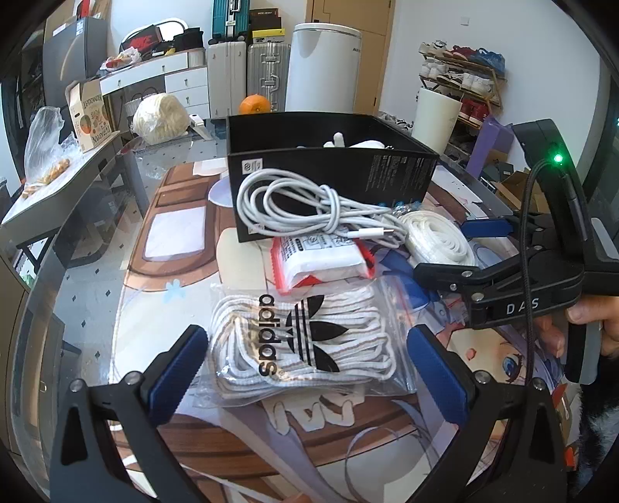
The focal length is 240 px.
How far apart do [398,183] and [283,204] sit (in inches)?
4.06

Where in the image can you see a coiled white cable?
(309,213)

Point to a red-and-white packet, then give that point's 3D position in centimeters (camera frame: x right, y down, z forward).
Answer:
(321, 263), at (0.8, 0.4, 14.4)

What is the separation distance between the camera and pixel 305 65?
12.98 inches

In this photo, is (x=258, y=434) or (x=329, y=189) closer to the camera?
(x=258, y=434)

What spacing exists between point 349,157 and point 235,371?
0.151 metres

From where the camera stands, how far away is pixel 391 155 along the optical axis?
0.165 m

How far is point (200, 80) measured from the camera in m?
1.297

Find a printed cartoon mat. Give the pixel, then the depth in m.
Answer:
(495,348), 0.130 m

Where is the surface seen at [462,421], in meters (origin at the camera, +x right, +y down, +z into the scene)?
(0.049, 0.052, 0.050)

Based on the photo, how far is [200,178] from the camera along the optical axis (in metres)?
0.253

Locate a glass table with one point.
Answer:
[88, 271]

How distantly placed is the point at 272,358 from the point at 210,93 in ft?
6.511

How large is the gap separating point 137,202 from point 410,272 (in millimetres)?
296

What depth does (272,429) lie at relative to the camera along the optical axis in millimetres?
96

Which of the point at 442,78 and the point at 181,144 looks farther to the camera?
the point at 442,78

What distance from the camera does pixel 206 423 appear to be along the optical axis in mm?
93

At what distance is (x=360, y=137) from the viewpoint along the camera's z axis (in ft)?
0.874

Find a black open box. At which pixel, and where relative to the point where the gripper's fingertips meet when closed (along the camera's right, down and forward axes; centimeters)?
[332,170], offset (1.8, -9.7, 3.0)

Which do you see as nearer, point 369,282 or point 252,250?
point 369,282

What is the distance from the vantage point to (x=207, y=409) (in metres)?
0.098

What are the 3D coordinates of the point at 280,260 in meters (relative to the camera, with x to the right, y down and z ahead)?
(-0.018, 0.002, 0.150)
